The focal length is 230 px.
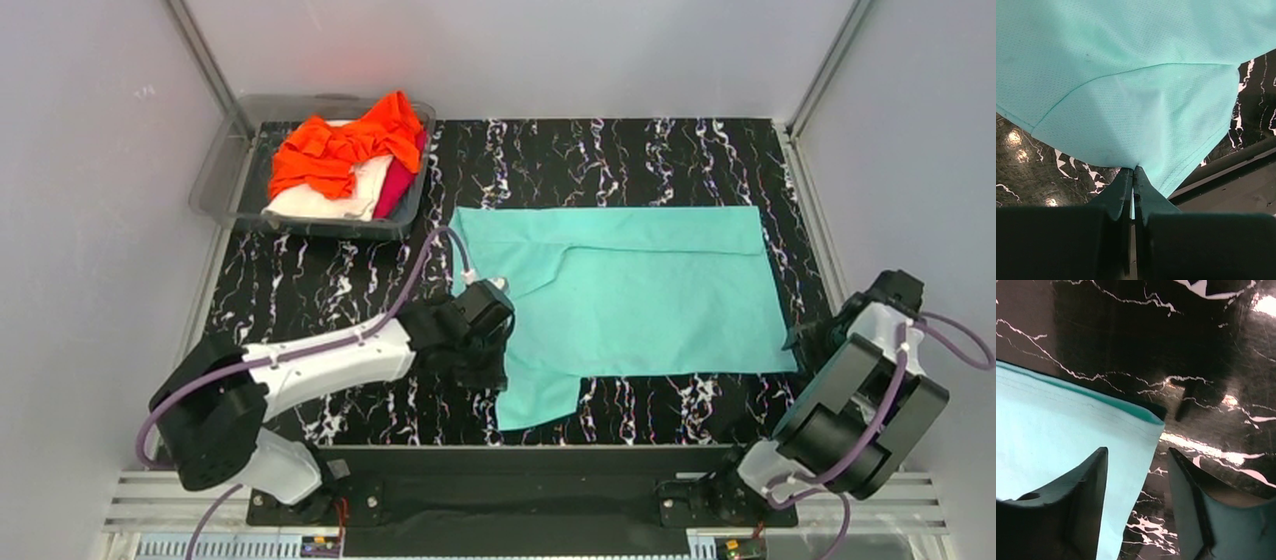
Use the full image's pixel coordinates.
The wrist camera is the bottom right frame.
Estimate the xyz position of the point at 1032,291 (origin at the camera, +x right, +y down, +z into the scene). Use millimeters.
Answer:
(-56, -70, 126)

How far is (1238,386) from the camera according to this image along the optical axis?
130mm

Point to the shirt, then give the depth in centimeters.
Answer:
[1036,444], 21.1 centimeters

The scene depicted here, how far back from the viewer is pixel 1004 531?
0.142 feet

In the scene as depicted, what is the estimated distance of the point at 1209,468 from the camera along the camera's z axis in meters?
0.175

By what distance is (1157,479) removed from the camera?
19.9 cm

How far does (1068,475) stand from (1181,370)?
0.269ft

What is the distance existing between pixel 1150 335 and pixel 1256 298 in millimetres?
51

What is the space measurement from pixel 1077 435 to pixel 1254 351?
0.138 m

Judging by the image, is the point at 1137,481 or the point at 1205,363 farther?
the point at 1137,481

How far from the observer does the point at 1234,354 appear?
120 mm

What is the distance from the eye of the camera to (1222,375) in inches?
5.04

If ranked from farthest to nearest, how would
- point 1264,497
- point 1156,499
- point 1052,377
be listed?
point 1156,499, point 1264,497, point 1052,377

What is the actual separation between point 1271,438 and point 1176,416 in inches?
2.42

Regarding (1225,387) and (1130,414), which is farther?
(1130,414)

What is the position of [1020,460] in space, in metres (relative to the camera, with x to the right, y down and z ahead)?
(-0.117, 0.041, 0.235)

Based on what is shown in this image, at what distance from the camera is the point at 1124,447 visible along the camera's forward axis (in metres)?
0.184

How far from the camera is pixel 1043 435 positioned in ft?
0.657
